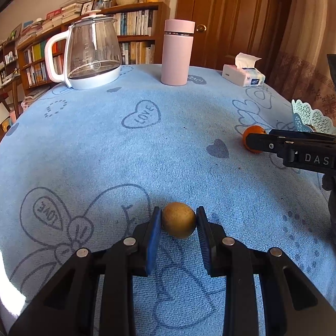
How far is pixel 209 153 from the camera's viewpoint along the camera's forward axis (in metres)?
0.192

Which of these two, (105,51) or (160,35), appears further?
(160,35)

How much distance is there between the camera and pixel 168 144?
196mm

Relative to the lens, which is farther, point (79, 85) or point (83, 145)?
point (79, 85)

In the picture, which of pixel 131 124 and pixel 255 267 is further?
pixel 131 124

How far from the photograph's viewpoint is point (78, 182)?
0.149 m

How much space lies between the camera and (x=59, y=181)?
5.78 inches

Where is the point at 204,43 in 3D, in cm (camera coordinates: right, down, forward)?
(25.7, -93.9, 90.8)

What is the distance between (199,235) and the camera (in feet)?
0.331

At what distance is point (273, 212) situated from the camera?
0.457ft

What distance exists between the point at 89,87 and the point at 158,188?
1.043ft

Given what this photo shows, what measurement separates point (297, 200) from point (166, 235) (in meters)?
0.167

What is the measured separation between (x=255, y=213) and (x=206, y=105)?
21.3 cm

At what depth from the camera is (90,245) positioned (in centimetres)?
10.8

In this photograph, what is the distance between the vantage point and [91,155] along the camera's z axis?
0.175 metres

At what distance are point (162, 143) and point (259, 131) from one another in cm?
13.1

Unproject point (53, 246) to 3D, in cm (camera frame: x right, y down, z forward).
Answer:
(-10.2, 6.8, 10.0)
